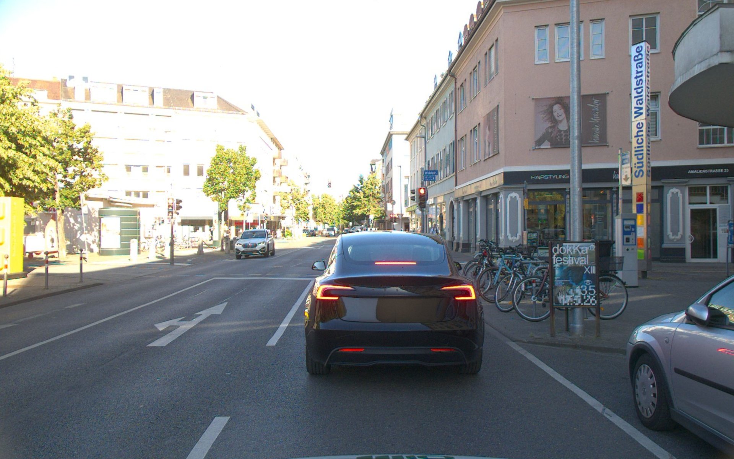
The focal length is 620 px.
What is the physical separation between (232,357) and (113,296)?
926 cm

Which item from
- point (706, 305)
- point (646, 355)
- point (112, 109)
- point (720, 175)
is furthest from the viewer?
point (112, 109)

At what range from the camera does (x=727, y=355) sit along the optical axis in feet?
12.5

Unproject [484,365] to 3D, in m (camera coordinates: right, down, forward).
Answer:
(1.14, 1.35, 6.29)

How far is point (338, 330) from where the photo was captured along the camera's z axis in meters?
5.72

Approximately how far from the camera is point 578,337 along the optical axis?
8.34 meters

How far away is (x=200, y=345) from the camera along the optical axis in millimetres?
8202

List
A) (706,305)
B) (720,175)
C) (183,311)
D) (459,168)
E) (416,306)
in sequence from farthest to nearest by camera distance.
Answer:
1. (459,168)
2. (720,175)
3. (183,311)
4. (416,306)
5. (706,305)

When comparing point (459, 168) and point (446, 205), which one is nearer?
point (459, 168)

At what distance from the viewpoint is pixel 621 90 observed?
2589cm

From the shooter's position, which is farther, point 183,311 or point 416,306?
point 183,311

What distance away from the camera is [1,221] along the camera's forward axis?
19090 millimetres

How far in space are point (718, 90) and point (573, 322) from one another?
15.6 feet

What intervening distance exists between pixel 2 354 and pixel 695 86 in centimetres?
1111

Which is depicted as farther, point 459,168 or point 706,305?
point 459,168

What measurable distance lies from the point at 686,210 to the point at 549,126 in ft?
21.0

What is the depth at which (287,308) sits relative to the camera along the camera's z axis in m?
11.8

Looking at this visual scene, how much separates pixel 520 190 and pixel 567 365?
68.8ft

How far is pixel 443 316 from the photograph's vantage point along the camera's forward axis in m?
5.68

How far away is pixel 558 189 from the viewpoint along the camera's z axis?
26965 mm

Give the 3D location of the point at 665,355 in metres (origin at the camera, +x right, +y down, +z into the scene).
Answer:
(2.19, 0.93, 4.61)

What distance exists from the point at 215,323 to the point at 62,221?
89.5 ft

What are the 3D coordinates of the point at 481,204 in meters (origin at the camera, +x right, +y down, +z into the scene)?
(5.72, -1.09, 32.43)
